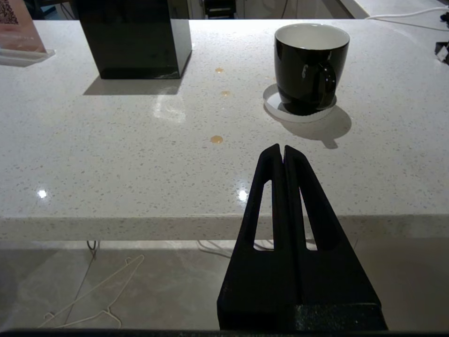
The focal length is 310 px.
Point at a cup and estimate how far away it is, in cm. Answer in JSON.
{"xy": [309, 70], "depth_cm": 35.1}
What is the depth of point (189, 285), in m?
1.131
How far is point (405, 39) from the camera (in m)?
0.630
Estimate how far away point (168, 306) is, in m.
1.078
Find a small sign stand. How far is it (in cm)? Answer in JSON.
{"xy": [7, 27], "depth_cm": 53.6}
